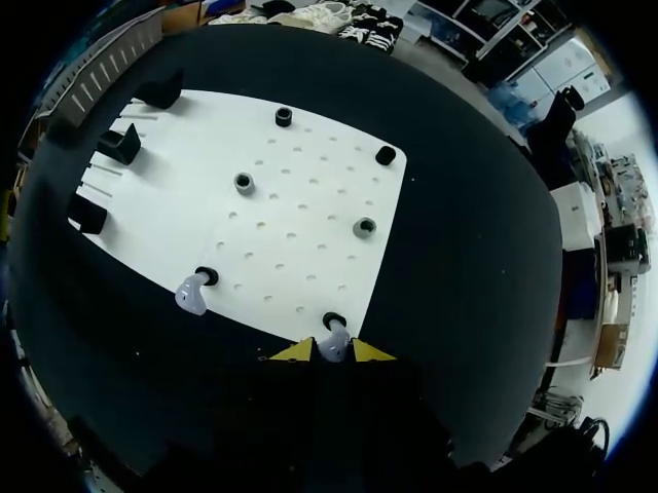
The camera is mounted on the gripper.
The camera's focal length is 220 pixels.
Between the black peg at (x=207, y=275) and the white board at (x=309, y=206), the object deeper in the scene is the white board.
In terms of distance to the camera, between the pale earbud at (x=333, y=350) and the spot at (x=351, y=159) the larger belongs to the spot at (x=351, y=159).
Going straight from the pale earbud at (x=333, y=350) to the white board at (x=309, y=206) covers 8.7cm.
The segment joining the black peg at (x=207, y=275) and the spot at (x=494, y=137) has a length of 36.6cm.
